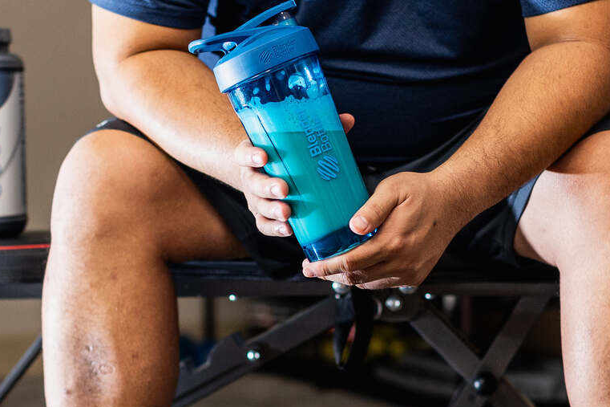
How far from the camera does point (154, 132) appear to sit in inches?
56.4

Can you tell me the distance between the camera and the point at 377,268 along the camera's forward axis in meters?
1.25

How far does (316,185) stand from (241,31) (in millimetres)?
147

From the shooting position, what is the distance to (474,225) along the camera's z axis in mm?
1519

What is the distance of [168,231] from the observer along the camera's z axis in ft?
4.76

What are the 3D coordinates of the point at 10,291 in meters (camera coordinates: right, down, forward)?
(-0.34, 0.10, 1.58)

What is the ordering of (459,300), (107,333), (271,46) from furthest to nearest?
1. (459,300)
2. (107,333)
3. (271,46)

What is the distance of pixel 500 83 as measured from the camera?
1.57 meters

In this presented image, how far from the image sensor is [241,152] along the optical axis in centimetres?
124

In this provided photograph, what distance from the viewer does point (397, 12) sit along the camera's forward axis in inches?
60.9

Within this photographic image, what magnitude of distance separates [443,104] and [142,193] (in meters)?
0.35

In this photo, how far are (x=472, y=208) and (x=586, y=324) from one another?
0.16 m

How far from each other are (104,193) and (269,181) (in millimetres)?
262

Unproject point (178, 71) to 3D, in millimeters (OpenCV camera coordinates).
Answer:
(-133, -138, 1475)

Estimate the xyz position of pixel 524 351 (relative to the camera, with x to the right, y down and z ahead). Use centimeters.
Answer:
(50, 34, 323)

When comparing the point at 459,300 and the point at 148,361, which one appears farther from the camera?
the point at 459,300

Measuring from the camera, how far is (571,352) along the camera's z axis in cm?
135

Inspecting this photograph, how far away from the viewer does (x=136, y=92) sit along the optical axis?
1.47 m

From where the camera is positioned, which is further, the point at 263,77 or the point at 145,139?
the point at 145,139

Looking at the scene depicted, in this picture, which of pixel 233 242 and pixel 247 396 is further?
pixel 247 396

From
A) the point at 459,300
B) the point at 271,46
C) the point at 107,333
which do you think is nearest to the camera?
the point at 271,46

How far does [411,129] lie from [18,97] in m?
0.51

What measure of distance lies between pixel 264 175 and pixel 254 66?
10 centimetres
